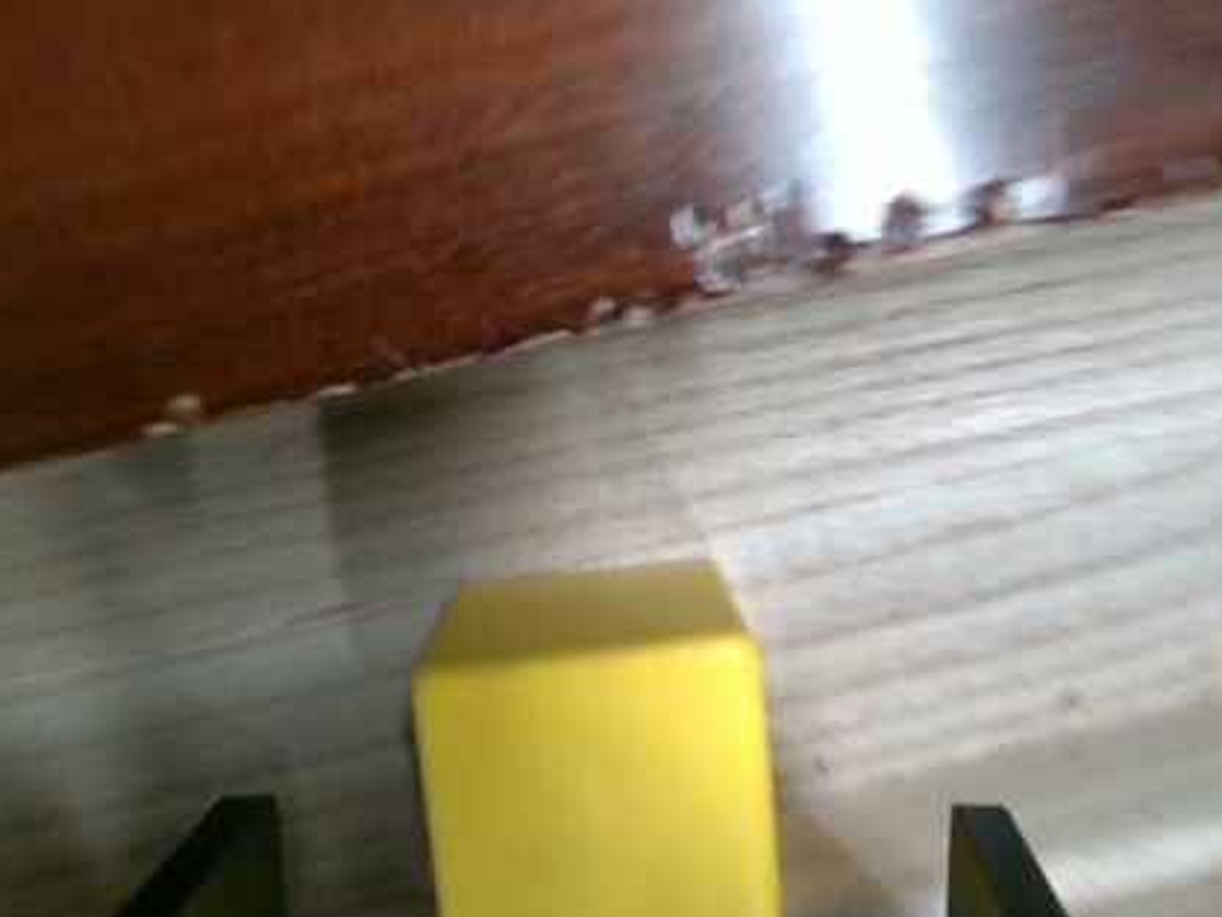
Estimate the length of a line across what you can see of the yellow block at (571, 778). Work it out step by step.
Real span ≈ 4.6 cm
Endpoints: (424, 798), (768, 753)
Span in pixels = √((768 − 424)² + (798 − 753)²) = 347 px
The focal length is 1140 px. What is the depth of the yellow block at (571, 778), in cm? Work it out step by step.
Distance = focal length × real span / span in pixels = 1140 × 4.6 / 347 = 15.1 cm
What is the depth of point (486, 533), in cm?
20.8
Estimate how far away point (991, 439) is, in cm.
21.5
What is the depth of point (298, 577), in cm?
20.6
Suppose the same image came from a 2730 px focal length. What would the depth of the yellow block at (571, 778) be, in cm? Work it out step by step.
Distance = focal length × real span / span in pixels = 2730 × 4.6 / 347 = 36.2 cm
